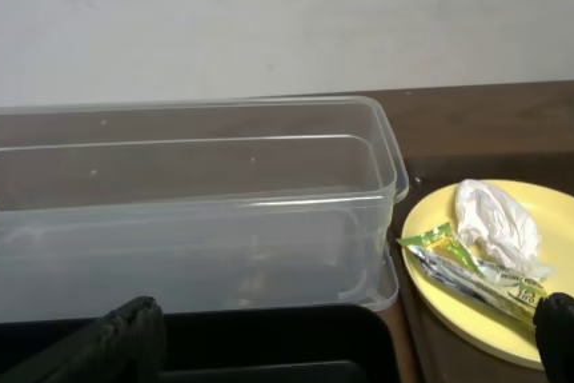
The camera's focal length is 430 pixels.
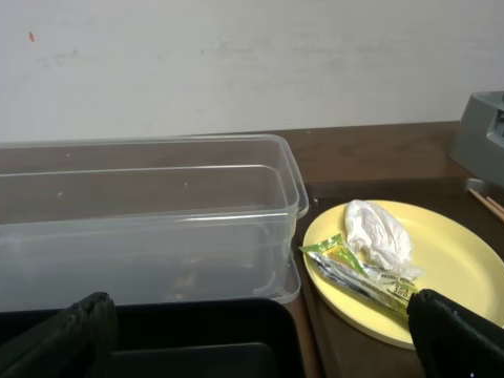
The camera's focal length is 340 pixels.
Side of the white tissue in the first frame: right.
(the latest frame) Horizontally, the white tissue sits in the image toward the right.
